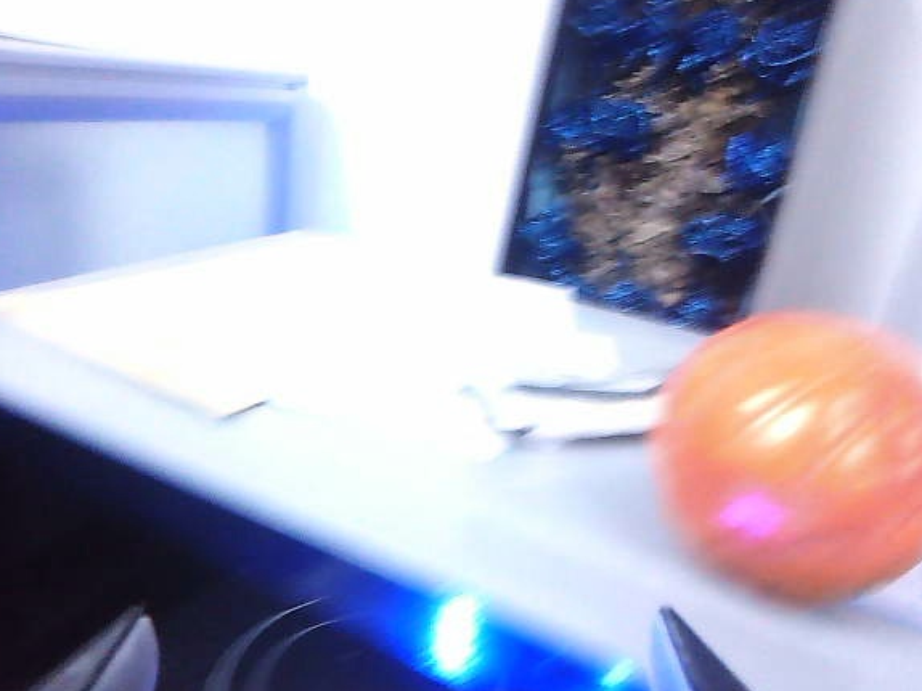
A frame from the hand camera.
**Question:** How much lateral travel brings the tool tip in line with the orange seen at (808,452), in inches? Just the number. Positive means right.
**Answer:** 3.4

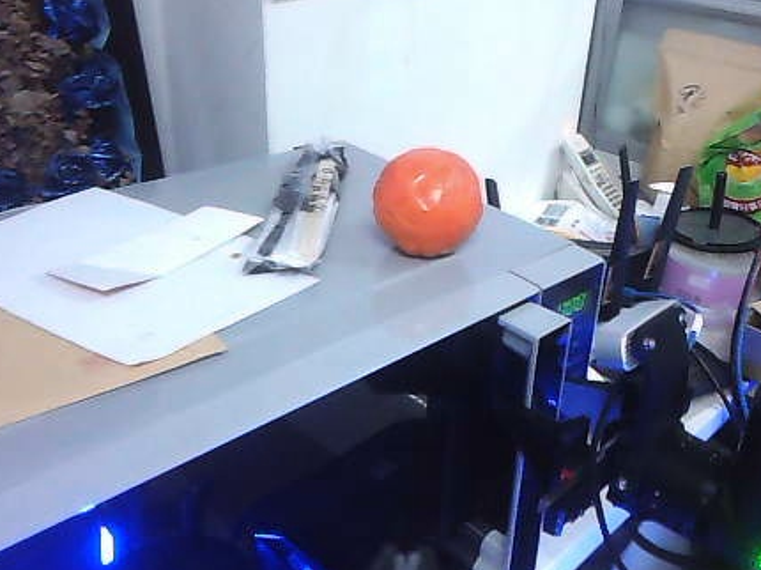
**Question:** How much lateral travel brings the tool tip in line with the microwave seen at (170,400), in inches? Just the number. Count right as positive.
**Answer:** -5.8

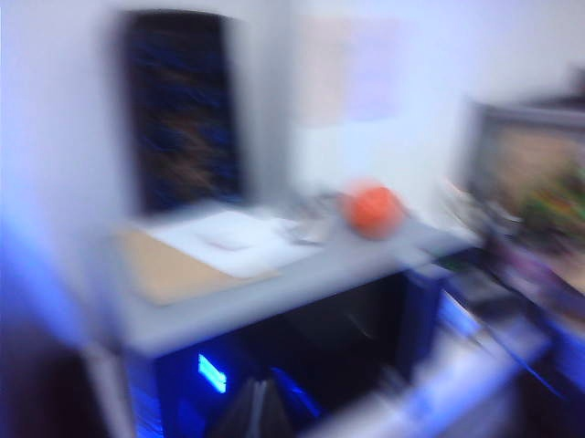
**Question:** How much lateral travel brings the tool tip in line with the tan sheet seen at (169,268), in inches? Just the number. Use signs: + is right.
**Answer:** -5.9

